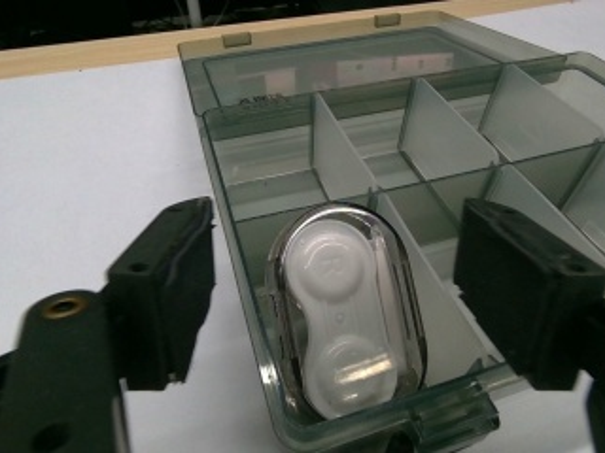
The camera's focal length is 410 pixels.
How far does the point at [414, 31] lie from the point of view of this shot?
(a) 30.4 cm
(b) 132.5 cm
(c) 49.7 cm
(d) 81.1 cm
(a)
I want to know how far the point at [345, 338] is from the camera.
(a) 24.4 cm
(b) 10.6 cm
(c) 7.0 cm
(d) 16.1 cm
(b)
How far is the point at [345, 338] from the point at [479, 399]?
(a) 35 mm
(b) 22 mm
(a)
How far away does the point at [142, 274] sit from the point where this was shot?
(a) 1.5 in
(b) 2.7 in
(b)
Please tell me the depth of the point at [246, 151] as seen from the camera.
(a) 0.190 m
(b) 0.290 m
(a)
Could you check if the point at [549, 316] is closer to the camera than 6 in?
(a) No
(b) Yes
(b)
